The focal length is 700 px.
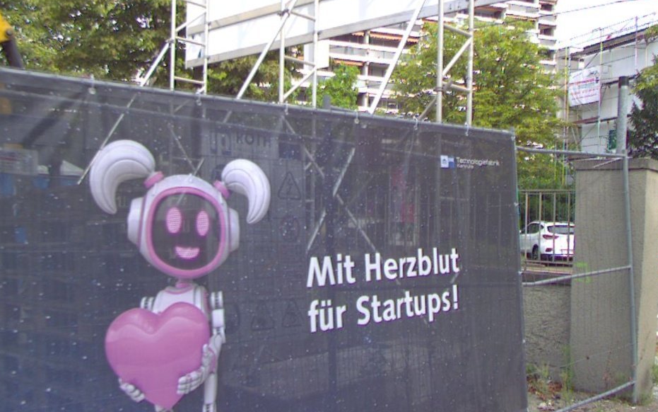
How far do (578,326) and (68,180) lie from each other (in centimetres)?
491

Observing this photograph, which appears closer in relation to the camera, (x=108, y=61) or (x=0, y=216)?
(x=0, y=216)

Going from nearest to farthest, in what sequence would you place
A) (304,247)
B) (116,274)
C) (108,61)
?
(116,274), (304,247), (108,61)

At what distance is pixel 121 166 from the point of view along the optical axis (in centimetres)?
271

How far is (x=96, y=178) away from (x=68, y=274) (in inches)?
14.6

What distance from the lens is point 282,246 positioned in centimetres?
331

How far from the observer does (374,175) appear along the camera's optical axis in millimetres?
3695

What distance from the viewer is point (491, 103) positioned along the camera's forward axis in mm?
29299

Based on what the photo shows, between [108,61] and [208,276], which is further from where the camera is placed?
[108,61]

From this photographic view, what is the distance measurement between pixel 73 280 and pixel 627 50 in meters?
42.8

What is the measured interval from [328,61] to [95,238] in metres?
5.67

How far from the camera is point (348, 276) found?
138 inches

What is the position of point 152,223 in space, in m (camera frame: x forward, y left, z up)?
(2.78, 0.71, -0.07)

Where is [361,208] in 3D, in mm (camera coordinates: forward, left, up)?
(3640, -163, -12)

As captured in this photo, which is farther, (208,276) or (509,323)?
(509,323)

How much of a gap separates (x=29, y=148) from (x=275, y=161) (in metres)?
1.17

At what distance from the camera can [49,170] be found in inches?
98.8

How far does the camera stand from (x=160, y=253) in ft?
9.17

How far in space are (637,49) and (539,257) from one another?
37.5m

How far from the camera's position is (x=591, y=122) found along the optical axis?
43041mm

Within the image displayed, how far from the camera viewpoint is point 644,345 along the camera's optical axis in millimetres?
9306

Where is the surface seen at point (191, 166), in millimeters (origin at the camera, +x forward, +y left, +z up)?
(2909, 575, 160)

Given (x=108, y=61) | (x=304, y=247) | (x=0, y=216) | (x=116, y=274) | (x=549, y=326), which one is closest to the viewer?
(x=0, y=216)
